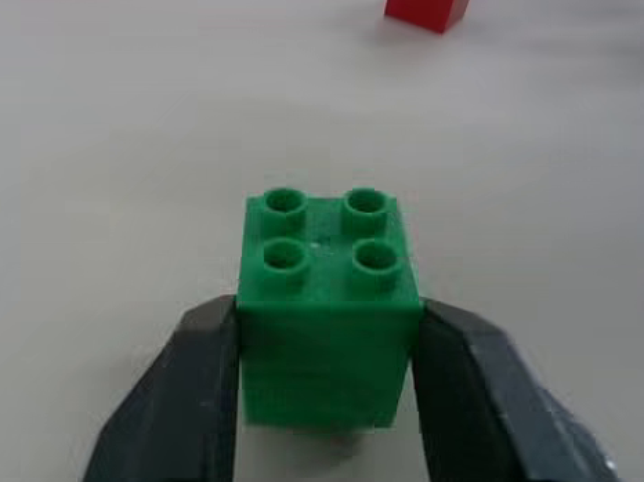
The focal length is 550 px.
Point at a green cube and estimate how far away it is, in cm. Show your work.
Pixel: (328, 310)
Opposite edges: (238, 310), (420, 310)
Size in pixels = 420 - 238 = 182 px
Real size ≈ 3.0 cm
Distance = focal length × real size / size in pixels = 550 × 3.0 / 182 = 9.1 cm
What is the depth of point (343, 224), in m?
0.104
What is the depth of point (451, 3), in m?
0.243
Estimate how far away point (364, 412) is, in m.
0.110
